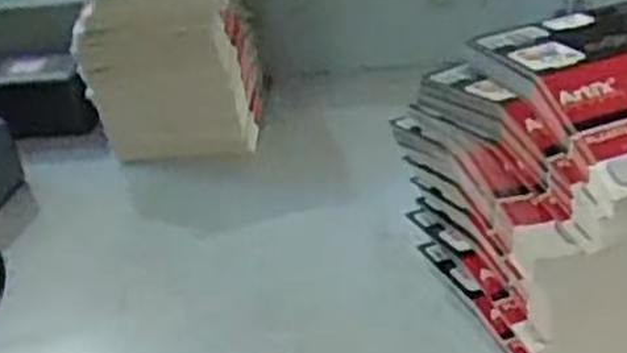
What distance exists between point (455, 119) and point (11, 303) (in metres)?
0.288

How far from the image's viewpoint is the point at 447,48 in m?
0.742

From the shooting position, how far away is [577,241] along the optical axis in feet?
1.197

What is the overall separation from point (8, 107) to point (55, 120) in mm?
37

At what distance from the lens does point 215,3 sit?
0.642 meters

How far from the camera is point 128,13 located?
62.1 centimetres

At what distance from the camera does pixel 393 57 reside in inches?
29.53

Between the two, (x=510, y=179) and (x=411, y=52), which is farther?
(x=411, y=52)

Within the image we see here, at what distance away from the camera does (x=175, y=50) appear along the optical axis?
636 millimetres

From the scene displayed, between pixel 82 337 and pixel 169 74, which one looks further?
pixel 169 74

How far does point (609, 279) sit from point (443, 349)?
0.338 ft

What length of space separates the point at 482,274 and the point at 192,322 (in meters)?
0.161

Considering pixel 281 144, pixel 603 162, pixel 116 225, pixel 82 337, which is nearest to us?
pixel 603 162

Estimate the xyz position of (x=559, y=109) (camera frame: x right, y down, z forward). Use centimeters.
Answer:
(10.0, -2.7, 37.6)

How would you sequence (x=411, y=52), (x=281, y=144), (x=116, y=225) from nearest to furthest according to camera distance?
(x=116, y=225) → (x=281, y=144) → (x=411, y=52)

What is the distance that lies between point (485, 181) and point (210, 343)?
17.6 cm

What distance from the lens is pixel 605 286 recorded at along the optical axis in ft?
1.277

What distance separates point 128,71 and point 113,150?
0.068 m

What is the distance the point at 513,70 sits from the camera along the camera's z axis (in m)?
0.410

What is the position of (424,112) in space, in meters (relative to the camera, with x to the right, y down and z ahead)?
(0.054, -0.031, 0.444)

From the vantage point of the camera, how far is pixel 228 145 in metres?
0.656

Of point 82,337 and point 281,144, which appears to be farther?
point 281,144

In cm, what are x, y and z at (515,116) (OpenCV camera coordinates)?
(8.6, -2.5, 39.4)
